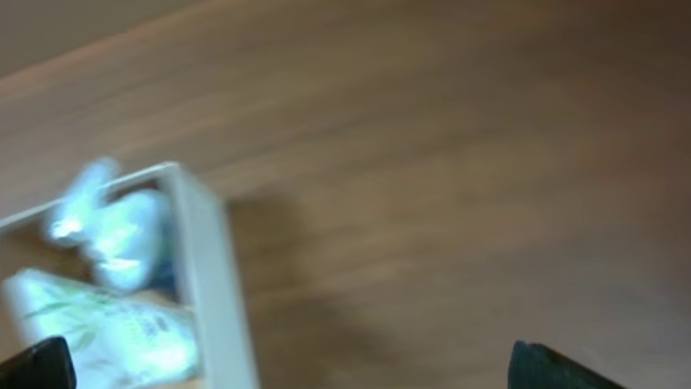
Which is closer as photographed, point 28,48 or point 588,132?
point 588,132

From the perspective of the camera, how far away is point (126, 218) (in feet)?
1.05

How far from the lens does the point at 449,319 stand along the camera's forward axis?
1.251 ft

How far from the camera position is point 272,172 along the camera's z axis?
17.66 inches

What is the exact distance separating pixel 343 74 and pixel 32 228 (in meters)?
0.33

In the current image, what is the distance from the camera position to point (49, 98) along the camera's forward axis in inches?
20.72

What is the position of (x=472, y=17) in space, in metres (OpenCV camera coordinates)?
(0.128, -0.181, 0.475)

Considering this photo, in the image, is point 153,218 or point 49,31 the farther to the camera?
point 49,31

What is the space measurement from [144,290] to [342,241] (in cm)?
17.3

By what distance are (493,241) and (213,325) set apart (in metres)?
0.24

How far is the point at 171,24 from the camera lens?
1.751ft

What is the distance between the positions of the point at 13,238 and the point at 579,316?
48.1 centimetres

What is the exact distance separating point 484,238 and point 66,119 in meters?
0.48

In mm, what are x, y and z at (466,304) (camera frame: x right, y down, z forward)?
(98, 90, 384)

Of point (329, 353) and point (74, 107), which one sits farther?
point (74, 107)

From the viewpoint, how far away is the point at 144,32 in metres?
0.54

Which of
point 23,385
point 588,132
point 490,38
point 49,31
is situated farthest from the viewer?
point 49,31

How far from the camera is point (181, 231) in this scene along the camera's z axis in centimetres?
33.2

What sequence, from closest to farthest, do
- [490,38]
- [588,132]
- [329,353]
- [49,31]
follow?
[329,353], [588,132], [490,38], [49,31]

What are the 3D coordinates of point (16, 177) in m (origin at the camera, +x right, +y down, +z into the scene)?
(-0.386, -0.020, 0.494)

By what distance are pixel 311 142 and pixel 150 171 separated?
162mm

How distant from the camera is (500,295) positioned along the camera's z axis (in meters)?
0.38

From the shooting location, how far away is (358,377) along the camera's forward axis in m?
0.38
